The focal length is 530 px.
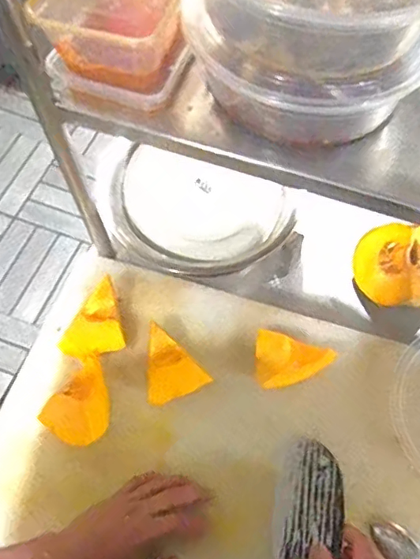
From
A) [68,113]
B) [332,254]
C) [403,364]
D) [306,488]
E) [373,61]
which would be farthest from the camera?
[332,254]

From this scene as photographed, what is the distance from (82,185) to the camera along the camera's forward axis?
0.683 m

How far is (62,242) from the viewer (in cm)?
174.0

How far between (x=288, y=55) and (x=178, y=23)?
128 millimetres

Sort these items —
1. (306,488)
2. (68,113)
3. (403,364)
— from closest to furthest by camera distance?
(68,113), (306,488), (403,364)

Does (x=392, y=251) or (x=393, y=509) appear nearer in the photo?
(x=393, y=509)

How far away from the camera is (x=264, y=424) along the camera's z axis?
706 mm

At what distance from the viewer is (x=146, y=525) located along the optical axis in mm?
597

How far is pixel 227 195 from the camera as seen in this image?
0.747 metres

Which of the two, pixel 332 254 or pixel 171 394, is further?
pixel 332 254

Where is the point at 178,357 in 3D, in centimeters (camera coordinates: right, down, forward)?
(-3.9, 10.2, 69.3)

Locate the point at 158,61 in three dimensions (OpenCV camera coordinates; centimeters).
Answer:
(-4.6, -20.5, 51.2)

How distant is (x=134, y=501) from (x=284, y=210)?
41.6 centimetres

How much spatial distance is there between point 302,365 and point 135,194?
0.346 metres

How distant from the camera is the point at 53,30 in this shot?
0.478 m

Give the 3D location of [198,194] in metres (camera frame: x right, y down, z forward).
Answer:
(-0.014, -0.120, 0.759)

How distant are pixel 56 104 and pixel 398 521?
0.624 metres

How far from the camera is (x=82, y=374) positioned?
679 millimetres

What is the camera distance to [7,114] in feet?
6.543

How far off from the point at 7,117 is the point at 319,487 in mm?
1798

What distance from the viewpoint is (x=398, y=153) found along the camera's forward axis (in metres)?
0.552

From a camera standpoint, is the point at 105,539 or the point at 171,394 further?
the point at 171,394

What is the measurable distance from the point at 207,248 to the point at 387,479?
39.9cm
